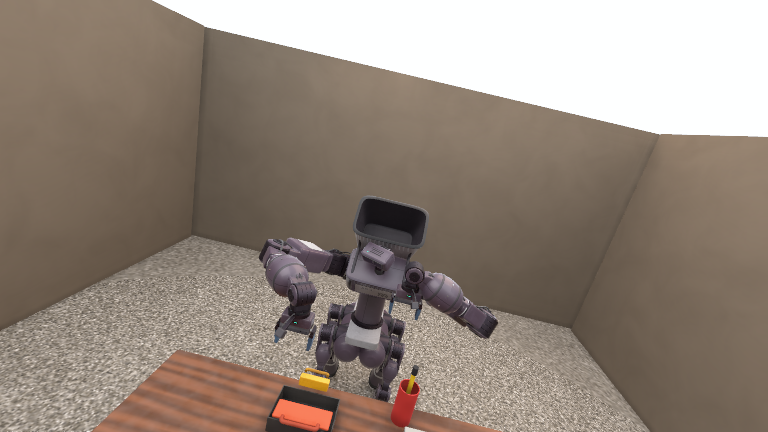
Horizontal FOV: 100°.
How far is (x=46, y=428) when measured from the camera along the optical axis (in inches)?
60.74

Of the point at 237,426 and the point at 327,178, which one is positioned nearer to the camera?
the point at 237,426

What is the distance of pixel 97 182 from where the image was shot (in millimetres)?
2388

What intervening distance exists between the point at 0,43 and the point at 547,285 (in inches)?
178.49

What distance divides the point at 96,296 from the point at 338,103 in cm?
256.7

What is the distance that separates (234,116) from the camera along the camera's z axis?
3345mm

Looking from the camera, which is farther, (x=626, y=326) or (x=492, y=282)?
(x=492, y=282)

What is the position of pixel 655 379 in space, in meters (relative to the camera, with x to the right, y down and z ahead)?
(2.088, 1.257, 2.486)

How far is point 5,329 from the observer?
78.84 inches

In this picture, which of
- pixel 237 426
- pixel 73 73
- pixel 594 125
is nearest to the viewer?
pixel 237 426

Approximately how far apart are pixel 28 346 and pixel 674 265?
4483mm

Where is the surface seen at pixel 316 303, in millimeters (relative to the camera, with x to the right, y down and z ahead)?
(-629, 816, 3014)

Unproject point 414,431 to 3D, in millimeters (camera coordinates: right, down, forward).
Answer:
(79, 558, 837)

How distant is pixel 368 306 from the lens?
5.992 feet

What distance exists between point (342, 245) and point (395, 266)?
2117 mm

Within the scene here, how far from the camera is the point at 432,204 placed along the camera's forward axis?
3.42m

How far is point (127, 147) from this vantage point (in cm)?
257.2

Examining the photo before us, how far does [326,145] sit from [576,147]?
2484mm

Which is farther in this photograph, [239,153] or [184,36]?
[239,153]

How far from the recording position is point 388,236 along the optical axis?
1.75 metres

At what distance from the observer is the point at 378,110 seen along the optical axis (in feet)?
10.55

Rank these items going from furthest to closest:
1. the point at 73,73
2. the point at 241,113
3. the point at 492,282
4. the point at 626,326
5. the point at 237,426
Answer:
the point at 492,282
the point at 241,113
the point at 626,326
the point at 73,73
the point at 237,426

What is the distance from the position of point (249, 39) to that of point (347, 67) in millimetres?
990
